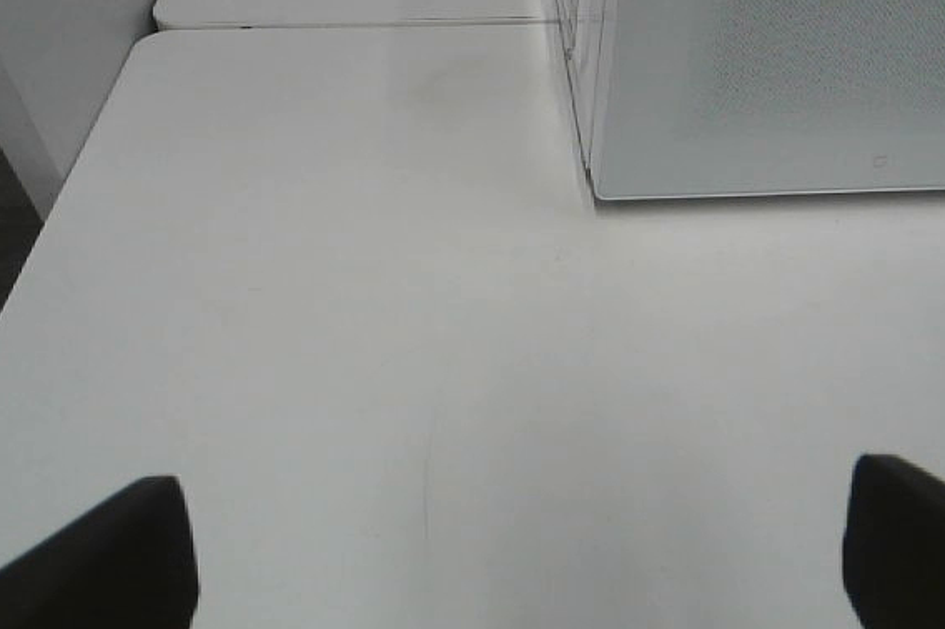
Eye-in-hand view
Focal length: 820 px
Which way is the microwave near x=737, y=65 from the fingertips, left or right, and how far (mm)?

right by 132 millimeters

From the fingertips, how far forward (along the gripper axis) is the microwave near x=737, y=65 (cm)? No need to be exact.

about 37 centimeters

